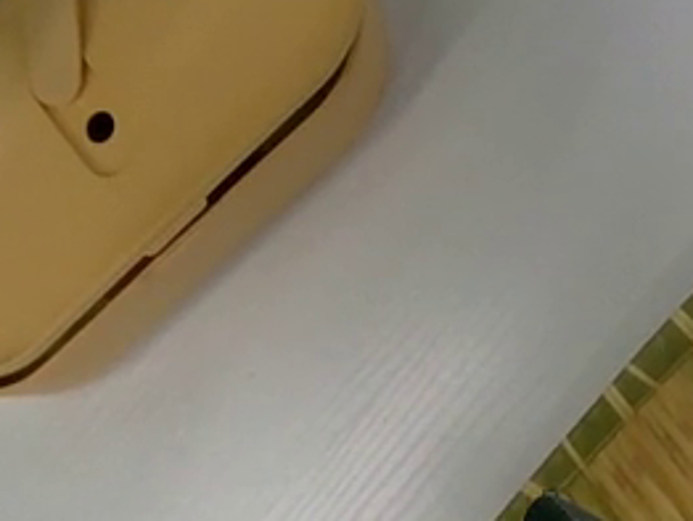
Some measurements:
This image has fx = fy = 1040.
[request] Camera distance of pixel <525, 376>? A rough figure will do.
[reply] 32 cm
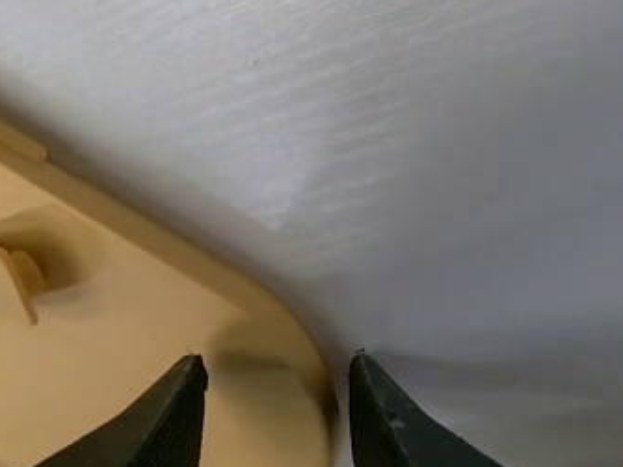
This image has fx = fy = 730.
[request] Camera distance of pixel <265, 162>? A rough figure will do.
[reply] 13 cm
